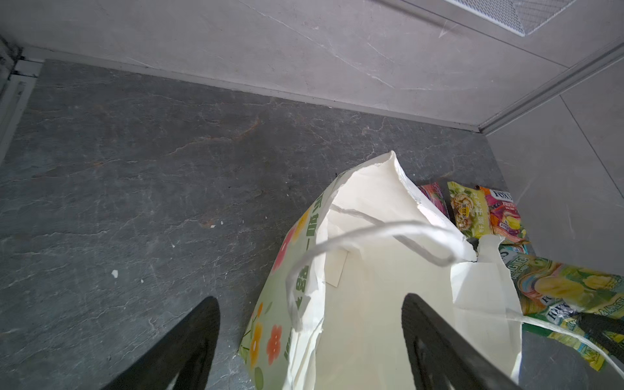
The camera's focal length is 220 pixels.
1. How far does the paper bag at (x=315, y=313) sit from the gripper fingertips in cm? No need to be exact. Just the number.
4
